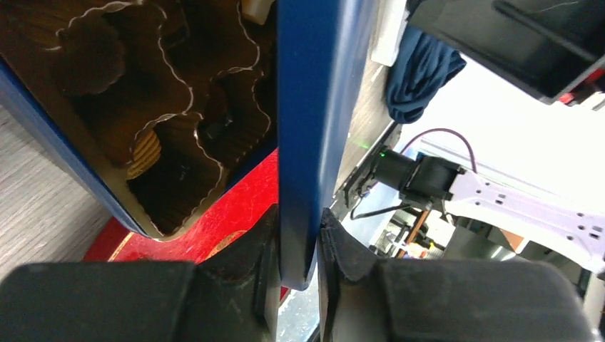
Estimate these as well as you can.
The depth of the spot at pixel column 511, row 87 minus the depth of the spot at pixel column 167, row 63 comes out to 0.519 m.
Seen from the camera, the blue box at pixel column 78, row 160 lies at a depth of 0.092 m.
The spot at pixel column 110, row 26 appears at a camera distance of 0.117 m.
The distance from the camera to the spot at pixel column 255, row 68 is 0.158 m.
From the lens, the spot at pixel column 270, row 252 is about 0.105 m away.
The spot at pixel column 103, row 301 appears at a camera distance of 0.031 m.
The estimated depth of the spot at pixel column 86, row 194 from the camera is 0.161 m.
